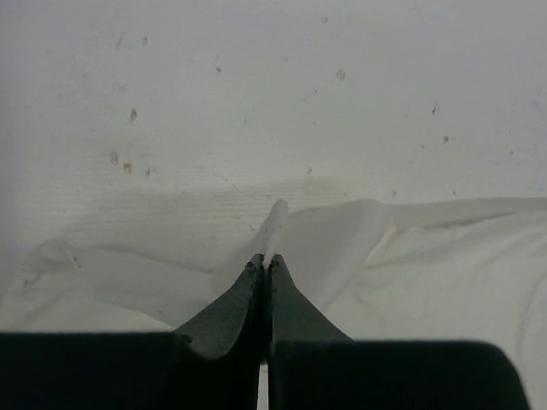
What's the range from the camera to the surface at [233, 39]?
about 12 in
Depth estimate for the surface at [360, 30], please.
about 13 in
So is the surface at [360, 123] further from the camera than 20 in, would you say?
no
